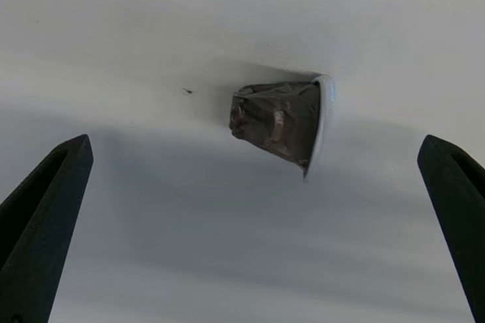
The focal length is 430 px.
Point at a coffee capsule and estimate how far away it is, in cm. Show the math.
Location: (279, 121)
Opposite edges: (232, 102), (326, 130)
Size in pixels = sqrt((326 - 232)^2 + (130 - 102)^2) = 98 px
True size ≈ 2.6 cm
Depth = focal length * true size / size in pixels = 430 * 2.6 / 98 = 11.4 cm
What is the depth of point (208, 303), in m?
0.176
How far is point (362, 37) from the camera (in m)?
0.123
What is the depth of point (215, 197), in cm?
15.1
